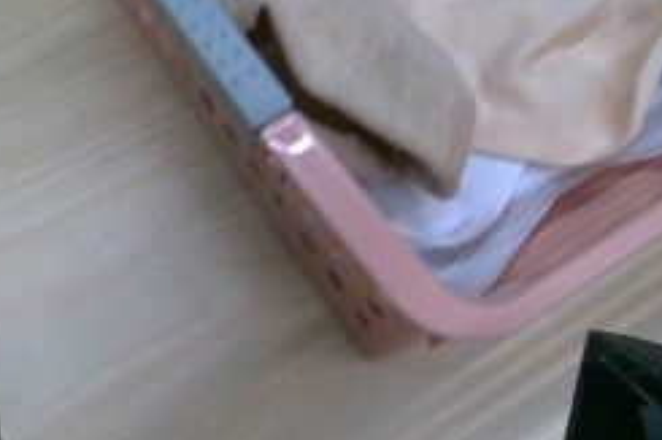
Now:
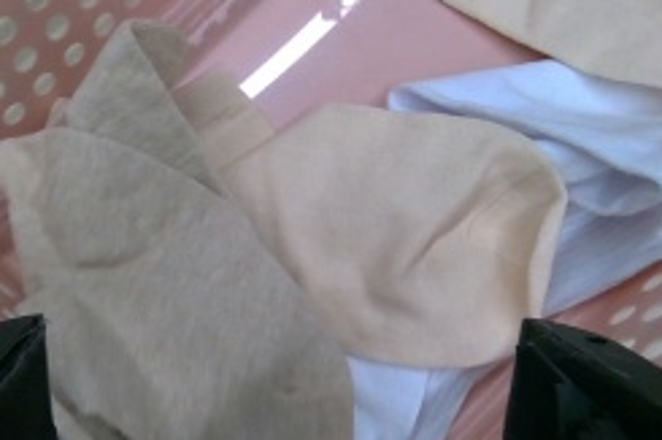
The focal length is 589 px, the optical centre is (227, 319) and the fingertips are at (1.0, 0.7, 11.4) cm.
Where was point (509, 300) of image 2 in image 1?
[609, 120]
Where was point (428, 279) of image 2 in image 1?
[540, 76]
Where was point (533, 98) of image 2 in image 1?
out of view
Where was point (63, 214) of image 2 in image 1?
out of view
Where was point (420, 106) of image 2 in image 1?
out of view
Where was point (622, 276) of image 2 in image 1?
out of view
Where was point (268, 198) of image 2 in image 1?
out of view
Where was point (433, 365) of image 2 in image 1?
[530, 158]
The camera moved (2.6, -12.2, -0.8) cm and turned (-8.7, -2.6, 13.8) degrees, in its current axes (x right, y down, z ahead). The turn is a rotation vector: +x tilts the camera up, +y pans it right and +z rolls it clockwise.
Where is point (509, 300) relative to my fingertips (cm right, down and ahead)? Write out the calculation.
In image 1: (609, 120)
Lens distortion: small
With the camera's turn undone = (609, 120) rotated by (8.7, 2.6, -13.8) degrees = (604, -95)
Shift in y = -95 - 300 = -395 px
Pixels from centre = -95 - 319 = -414 px
Depth = (focal length · move down - pixels from centre · move ahead) / shift = (589 · (-12.2) - (-414) · (-0.8)) / (-395) = (-7185.8 - 331.2) / (-395) = -7517 / (-395) = 19.0 cm
Right of the camera = (x - centre x) · depth / focal length = (509 - 227) · 19.0 / 589 = 9.1 cm
Down from the camera = (y - centre y) · depth / focal length = (300 - 319) · 19.0 / 589 = -0.6 cm
From the fingertips = (right, down, depth) - fingertips = (9.1, -0.6, 19.0) - (1.0, 0.7, 11.4) = (8.1, -1.3, 7.6) cm
Between the fingers? no
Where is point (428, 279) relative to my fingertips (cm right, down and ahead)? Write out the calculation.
In image 1: (540, 76)
Lens distortion: small
With the camera's turn undone = (540, 76) rotated by (8.7, 2.6, -13.8) degrees = (519, -126)
Shift in y = -126 - 279 = -405 px
Pixels from centre = -126 - 319 = -445 px
Depth = (focal length · move down - pixels from centre · move ahead) / shift = (589 · (-12.2) - (-445) · (-0.8)) / (-405) = (-7185.8 - 356) / (-405) = -7541.8 / (-405) = 18.6 cm
Right of the camera = (x - centre x) · depth / focal length = (428 - 227) · 18.6 / 589 = 6.3 cm
Down from the camera = (y - centre y) · depth / focal length = (279 - 319) · 18.6 / 589 = -1.3 cm
From the fingertips = (right, down, depth) - fingertips = (6.3, -1.3, 18.6) - (1.0, 0.7, 11.4) = (5.3, -2.0, 7.2) cm
Between the fingers? no
